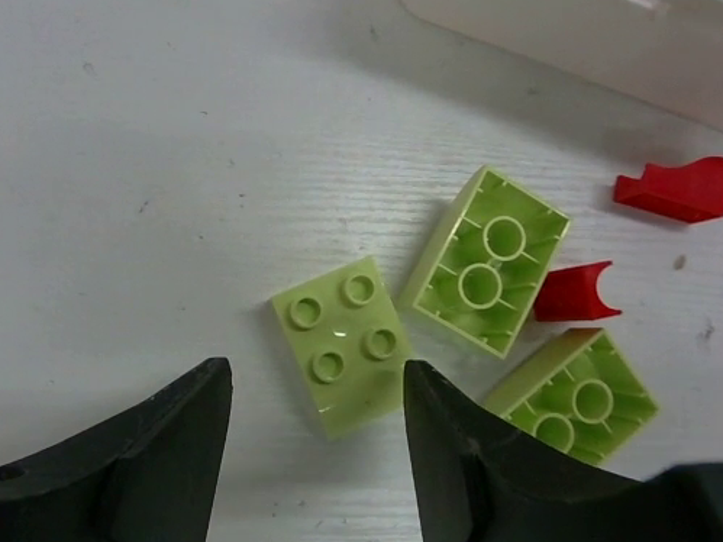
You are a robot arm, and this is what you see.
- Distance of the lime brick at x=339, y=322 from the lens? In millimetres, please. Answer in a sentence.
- I'd estimate 158 mm.
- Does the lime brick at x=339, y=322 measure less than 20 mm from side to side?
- No
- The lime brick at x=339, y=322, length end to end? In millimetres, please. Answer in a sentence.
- I'd guess 43 mm.
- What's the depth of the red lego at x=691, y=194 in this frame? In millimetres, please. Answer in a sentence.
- I'd estimate 182 mm.
